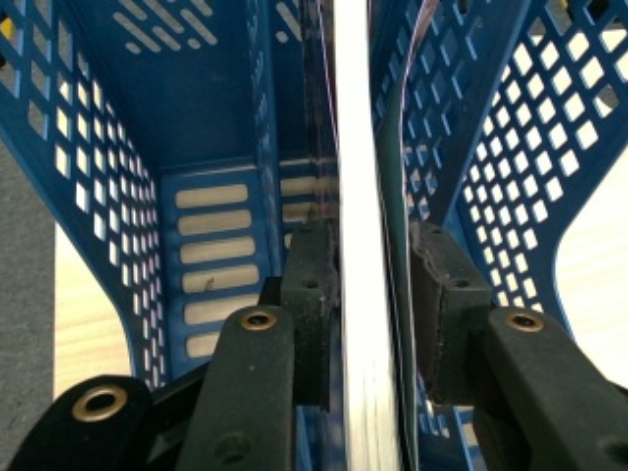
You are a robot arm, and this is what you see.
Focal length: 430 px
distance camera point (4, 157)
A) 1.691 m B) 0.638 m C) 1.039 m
C

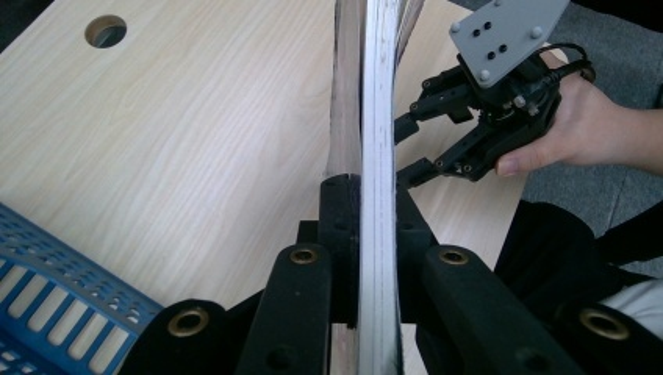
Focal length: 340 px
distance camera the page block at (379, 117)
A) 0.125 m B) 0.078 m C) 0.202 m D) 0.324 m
B

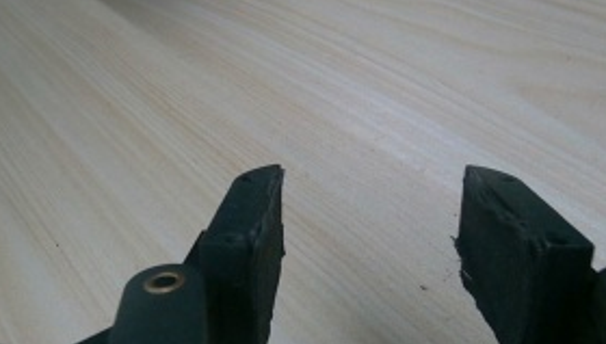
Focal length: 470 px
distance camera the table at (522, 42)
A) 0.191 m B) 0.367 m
A

